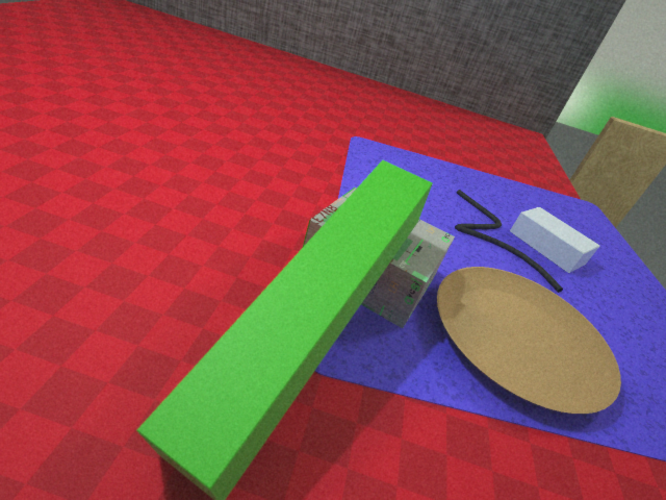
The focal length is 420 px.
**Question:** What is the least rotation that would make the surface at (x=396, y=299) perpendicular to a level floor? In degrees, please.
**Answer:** 0°

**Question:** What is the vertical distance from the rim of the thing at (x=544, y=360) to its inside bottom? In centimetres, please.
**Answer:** 1.2 centimeters

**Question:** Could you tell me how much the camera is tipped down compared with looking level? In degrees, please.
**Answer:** 36°

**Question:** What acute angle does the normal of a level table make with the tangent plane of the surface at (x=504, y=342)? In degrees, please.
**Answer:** 90°

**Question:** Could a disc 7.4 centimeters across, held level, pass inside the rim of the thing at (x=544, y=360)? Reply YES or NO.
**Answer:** YES

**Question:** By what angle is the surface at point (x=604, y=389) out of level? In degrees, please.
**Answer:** 34°

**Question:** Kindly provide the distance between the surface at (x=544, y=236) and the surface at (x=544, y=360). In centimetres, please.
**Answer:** 19.2 centimeters

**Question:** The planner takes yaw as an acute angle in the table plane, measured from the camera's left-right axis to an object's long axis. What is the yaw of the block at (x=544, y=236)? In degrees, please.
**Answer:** 54°

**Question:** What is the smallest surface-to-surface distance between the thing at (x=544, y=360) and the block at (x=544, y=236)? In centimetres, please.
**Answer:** 8.5 centimeters

